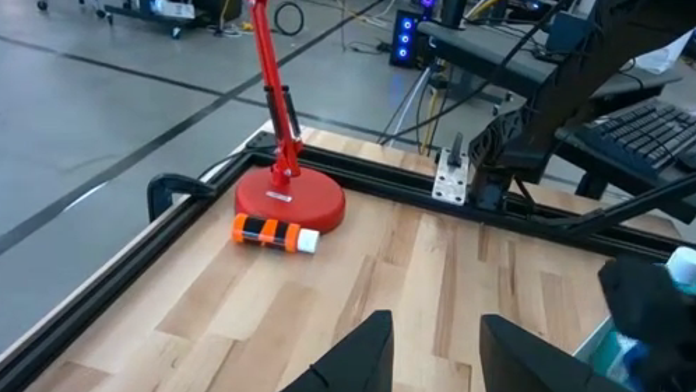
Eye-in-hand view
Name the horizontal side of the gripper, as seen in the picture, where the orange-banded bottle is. left
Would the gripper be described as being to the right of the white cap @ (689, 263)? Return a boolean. false
